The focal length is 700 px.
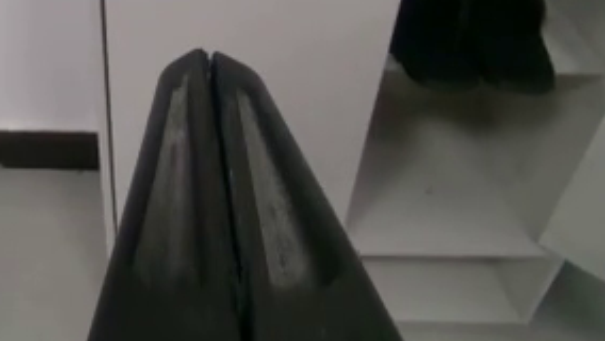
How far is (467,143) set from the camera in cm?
87.5

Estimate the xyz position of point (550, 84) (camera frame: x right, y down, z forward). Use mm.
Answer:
(206, -76, 644)

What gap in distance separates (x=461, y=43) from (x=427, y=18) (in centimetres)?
4.4

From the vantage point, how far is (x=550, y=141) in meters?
0.762

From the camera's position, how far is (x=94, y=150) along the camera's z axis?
874 millimetres

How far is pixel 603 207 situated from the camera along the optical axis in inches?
28.06

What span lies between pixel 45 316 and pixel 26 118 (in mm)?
253

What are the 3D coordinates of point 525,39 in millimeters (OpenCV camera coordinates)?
(194, -119, 666)

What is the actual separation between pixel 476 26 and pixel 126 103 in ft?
1.074

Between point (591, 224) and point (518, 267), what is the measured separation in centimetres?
12.6

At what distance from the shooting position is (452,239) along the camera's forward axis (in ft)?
2.523

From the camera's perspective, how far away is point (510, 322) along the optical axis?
33.81 inches

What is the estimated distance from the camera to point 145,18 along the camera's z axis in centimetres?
49.9

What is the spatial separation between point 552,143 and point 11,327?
58.7 cm

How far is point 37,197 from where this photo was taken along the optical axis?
846 mm

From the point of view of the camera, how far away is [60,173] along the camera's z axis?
874mm

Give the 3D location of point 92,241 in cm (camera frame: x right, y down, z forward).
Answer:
(-25.0, 8.7, 81.5)

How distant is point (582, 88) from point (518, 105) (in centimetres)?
12.9
